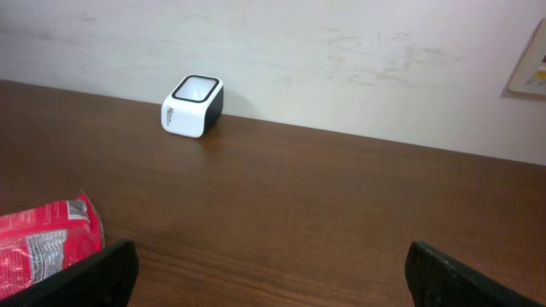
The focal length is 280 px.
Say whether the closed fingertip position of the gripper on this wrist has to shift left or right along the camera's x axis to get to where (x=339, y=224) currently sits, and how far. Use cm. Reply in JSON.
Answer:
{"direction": "right", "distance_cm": 8.9}

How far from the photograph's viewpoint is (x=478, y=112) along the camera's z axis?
54.6 cm

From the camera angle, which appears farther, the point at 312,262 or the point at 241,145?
the point at 241,145

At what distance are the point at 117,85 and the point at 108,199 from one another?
0.416 metres

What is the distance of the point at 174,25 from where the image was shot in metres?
0.576

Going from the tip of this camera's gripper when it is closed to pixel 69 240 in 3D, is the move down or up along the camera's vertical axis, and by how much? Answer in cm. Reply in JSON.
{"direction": "down", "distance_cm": 4.6}

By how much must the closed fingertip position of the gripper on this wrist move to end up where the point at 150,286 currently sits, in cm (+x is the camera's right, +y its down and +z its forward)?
(-11.3, 9.2, 16.5)

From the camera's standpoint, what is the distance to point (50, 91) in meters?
0.679

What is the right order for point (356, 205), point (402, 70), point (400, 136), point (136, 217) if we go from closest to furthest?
point (136, 217)
point (356, 205)
point (402, 70)
point (400, 136)

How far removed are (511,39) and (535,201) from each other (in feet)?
0.918

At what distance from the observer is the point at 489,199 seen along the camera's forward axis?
44.6cm

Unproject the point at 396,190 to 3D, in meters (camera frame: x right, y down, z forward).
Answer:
(0.201, 0.061, 0.442)

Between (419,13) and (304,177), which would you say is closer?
(304,177)

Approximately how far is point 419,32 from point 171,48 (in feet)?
1.635

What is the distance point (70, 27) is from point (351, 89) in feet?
2.108

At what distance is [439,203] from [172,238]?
0.388 m

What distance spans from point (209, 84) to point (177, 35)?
13.9 centimetres

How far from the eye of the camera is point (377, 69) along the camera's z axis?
1.780 feet

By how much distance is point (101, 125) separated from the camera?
0.544 metres

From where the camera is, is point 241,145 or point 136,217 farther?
point 241,145

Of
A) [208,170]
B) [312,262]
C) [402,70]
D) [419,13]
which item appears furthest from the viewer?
[402,70]

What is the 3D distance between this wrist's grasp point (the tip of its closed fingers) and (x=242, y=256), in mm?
222

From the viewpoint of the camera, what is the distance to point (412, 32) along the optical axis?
50.2cm

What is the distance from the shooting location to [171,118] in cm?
52.4

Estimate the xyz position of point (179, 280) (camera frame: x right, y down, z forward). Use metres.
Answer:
(-0.089, 0.125, 0.268)

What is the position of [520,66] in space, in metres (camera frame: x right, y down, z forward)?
(0.450, -0.154, 0.494)

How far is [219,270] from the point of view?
0.929 ft
